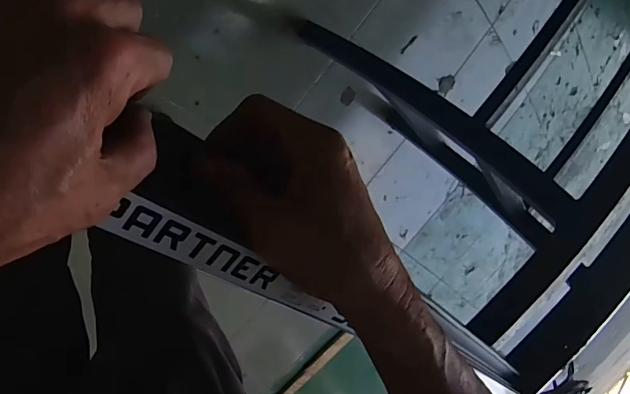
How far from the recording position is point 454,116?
0.862m

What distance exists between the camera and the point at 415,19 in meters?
1.320

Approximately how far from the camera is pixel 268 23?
3.643ft

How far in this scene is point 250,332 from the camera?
1.984 metres

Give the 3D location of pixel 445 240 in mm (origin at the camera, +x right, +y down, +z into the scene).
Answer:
(557, 160, 1991)

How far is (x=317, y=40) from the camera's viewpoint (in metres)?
1.173

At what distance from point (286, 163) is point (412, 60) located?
1257mm

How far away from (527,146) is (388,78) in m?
1.180

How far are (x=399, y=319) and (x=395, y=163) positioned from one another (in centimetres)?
135.9

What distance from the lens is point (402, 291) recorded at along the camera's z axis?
0.825 ft

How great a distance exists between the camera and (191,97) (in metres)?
1.099

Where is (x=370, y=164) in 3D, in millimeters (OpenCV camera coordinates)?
(176, -103, 1519)

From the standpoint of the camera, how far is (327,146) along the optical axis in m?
0.244

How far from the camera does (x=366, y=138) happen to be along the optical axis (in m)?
1.456

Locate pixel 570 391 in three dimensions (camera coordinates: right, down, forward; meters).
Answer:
(3.061, 1.919, 4.646)
